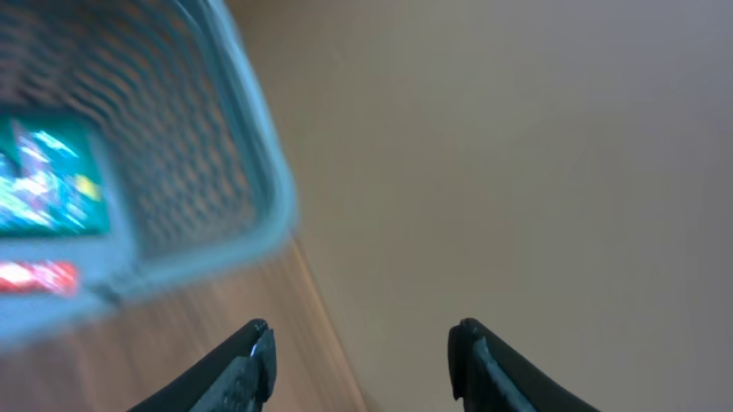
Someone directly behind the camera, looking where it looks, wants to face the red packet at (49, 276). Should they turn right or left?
left
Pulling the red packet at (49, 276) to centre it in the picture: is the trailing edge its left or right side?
left
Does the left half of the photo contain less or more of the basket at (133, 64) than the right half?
more
